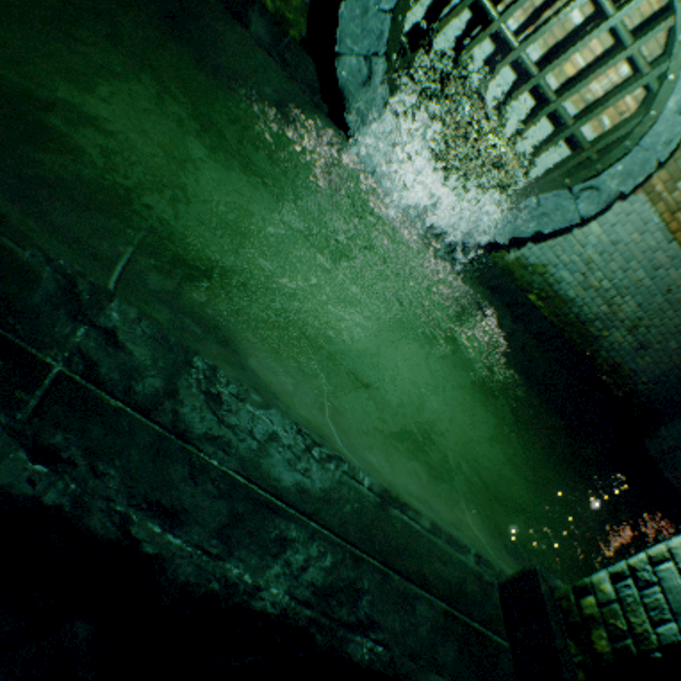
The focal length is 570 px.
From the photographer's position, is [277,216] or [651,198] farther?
[651,198]

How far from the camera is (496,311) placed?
6.69m

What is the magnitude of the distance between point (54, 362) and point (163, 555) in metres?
0.62

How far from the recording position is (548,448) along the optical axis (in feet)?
20.9

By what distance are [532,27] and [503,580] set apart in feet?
16.0

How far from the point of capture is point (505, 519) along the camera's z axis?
408 centimetres

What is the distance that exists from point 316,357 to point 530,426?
12.0ft

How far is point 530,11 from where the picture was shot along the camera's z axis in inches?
206

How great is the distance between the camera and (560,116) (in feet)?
17.7

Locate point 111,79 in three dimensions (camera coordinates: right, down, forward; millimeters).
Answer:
(-1511, -1722, 3938)

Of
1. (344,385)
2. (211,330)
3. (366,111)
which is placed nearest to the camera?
(211,330)

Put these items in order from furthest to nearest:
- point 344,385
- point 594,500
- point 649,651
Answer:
point 594,500 → point 344,385 → point 649,651

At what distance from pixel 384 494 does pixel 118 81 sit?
3.32 m

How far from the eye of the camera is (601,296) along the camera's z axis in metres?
6.90

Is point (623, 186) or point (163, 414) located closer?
point (163, 414)

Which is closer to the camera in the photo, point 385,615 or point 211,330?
point 385,615

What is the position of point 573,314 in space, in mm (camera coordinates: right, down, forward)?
(2930, -310, 7064)

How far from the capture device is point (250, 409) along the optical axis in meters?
2.15

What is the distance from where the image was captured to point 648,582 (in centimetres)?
231

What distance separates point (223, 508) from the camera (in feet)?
5.78

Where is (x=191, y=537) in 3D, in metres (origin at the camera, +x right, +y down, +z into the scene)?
(-0.42, 0.56, 1.62)

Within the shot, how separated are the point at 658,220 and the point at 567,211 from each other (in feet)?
3.90

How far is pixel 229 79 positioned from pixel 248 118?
39 cm
